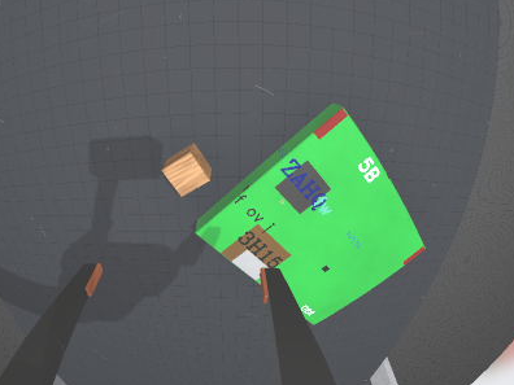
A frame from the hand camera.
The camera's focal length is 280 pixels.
**Question:** Determine if the end effector, advanced 20 cm along its pointing direction, would still be short of the box @ <317, 218>.
**Answer:** no

**Question:** Determine if the end effector, advanced 10 cm along its pointing direction, would still be short of the cube @ <187, 170>.
**Answer:** no

**Question:** Determine if the end effector, advanced 7 cm along its pointing direction, would still be short of the point at <409, 106>.
**Answer:** yes

**Question:** How far to the left or right of where the gripper is pointing is the point at <409, 106>? Use centimeters. Number only. Positive means right.
**Answer:** 16.0

**Question:** Side offset from my fingertips to the box @ <317, 218>? Use centimeters. Number only. Positive means right.
**Answer:** 8.7

